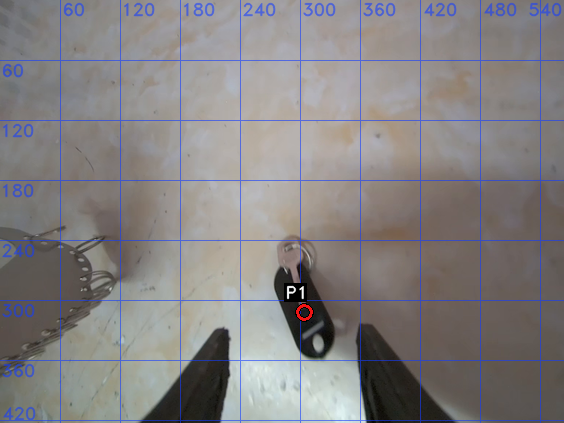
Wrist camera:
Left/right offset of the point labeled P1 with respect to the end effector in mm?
Right: 7 millimeters
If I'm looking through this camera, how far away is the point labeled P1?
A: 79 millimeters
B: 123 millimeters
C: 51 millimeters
B
